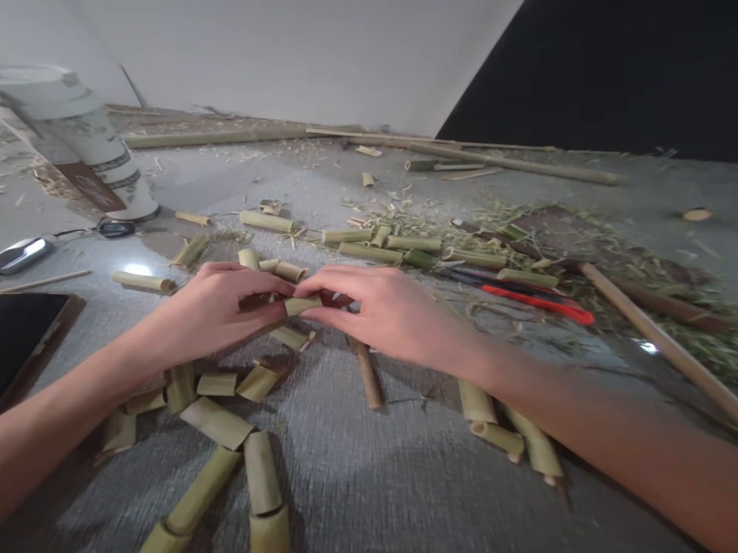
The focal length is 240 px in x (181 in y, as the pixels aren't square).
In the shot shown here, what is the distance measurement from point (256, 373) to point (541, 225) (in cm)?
49.4

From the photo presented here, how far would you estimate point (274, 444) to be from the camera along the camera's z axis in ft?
0.58

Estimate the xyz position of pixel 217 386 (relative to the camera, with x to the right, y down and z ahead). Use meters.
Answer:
(-0.124, 0.122, 0.177)

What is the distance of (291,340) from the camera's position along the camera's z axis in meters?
0.22

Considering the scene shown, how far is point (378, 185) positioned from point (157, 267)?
15.27 inches

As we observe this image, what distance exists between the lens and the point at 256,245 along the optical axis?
11.59 inches

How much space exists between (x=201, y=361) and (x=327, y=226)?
271 millimetres

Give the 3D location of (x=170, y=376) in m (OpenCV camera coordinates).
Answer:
(-0.159, 0.109, 0.164)

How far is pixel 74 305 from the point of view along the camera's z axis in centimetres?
18.1

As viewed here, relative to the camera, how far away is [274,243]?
0.30m

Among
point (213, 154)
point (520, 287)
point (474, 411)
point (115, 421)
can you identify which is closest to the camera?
point (115, 421)

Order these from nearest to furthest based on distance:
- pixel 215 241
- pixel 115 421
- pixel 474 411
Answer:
pixel 115 421 → pixel 474 411 → pixel 215 241

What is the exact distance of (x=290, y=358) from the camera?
0.724 feet

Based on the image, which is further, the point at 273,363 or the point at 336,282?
the point at 273,363

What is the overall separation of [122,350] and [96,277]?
0.581 feet

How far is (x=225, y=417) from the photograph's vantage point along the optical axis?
16.2 centimetres

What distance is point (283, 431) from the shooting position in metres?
0.18

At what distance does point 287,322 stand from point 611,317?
0.37 metres

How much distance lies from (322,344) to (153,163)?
492 millimetres

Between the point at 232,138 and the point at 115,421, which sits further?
the point at 232,138

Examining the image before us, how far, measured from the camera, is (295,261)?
29.4 centimetres

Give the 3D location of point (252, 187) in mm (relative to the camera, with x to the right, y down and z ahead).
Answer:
(-188, -195, 364)

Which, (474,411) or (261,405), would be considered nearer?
(261,405)
